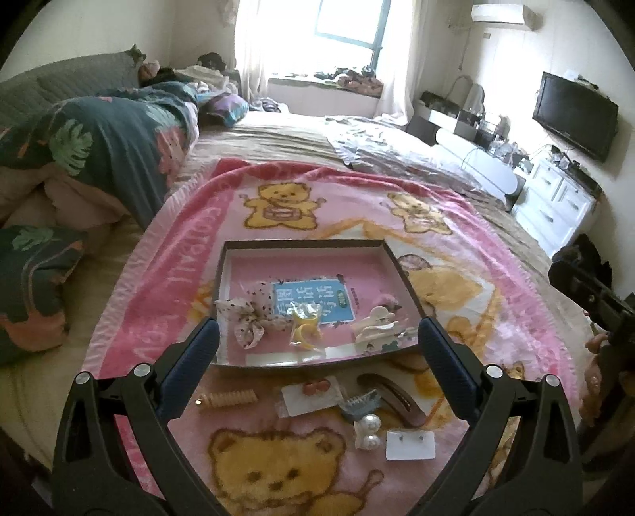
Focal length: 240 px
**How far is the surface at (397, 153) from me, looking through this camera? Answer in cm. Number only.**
110.0

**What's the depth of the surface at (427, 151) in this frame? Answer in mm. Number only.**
1297

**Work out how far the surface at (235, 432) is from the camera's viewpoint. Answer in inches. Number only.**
8.2

